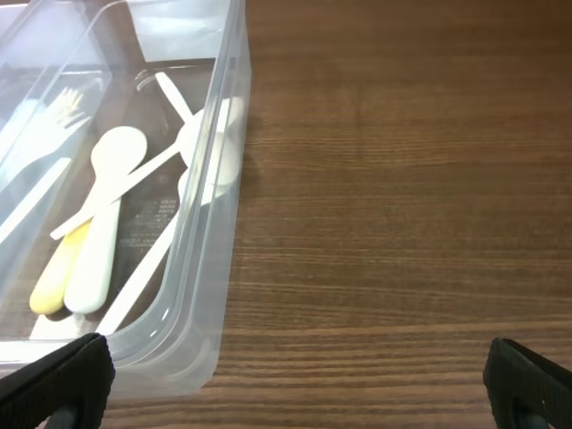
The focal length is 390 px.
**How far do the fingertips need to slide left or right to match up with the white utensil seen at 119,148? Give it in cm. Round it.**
left by 14 centimetres

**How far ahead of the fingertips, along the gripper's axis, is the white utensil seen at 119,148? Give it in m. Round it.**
0.22 metres

